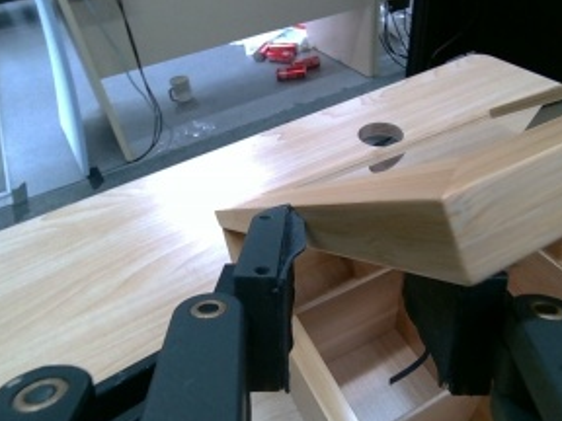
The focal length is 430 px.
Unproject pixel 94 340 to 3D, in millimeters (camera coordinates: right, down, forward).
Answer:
(-130, 91, 306)

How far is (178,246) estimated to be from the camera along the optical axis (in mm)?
366

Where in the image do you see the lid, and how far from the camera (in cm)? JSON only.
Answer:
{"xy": [535, 180], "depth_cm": 6.3}

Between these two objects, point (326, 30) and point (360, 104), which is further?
point (326, 30)

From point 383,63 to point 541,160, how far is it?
2203 millimetres

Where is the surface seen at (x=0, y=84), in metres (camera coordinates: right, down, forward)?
(-1.455, -0.657, 2.329)

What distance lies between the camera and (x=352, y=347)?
26.4 centimetres

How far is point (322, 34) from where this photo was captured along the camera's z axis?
222.5cm

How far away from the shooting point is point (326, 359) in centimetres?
25.9

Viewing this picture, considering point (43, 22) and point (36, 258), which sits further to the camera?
point (43, 22)

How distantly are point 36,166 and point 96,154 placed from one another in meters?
0.226

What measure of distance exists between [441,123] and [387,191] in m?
0.428

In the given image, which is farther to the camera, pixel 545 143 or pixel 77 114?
pixel 77 114

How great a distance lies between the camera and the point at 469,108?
1.575ft

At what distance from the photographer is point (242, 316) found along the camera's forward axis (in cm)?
7.1

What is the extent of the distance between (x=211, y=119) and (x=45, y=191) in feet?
2.265

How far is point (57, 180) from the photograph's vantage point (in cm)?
162.7

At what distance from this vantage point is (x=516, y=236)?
64 mm
